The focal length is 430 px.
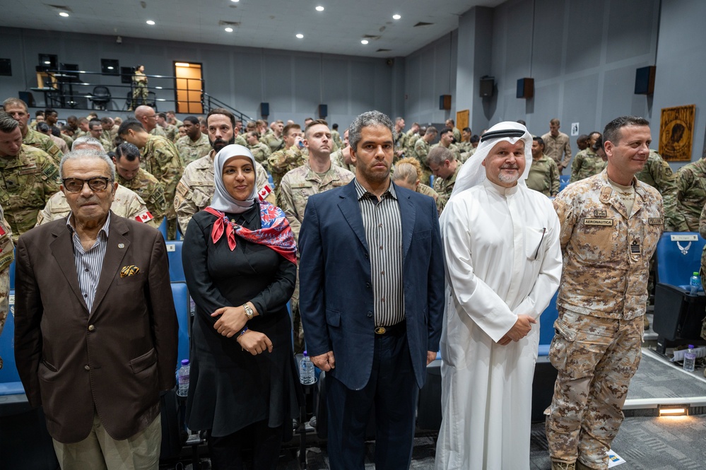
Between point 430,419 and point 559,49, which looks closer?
point 430,419

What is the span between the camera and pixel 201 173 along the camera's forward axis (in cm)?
297

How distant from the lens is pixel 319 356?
69.1 inches

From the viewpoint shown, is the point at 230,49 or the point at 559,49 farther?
the point at 230,49

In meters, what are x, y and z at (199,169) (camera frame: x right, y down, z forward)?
(-1.06, -0.45, 2.98)

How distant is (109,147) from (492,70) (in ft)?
31.0

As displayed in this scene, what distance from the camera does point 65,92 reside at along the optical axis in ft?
39.3

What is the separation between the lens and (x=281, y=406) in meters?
1.85

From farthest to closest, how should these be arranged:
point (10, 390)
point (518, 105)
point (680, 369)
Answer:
point (518, 105) > point (680, 369) > point (10, 390)

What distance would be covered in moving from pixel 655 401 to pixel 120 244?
3320mm

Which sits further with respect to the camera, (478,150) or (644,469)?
(644,469)

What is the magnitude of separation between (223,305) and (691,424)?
3.07 meters

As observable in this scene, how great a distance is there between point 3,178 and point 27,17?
1246cm

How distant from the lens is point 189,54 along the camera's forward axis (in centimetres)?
1489

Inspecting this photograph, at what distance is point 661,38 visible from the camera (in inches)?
259

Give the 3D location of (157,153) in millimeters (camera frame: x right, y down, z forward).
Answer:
(-2054, -853, 4516)

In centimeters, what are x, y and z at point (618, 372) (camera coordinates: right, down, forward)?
(134, 69, 217)

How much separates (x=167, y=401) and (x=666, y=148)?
25.0 feet

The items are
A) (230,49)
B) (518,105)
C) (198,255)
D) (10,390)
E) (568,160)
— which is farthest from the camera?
(230,49)

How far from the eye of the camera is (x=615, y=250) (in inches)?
82.7

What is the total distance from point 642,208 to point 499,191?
790 millimetres

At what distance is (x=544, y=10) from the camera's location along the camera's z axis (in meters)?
9.44

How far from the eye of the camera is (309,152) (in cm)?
323
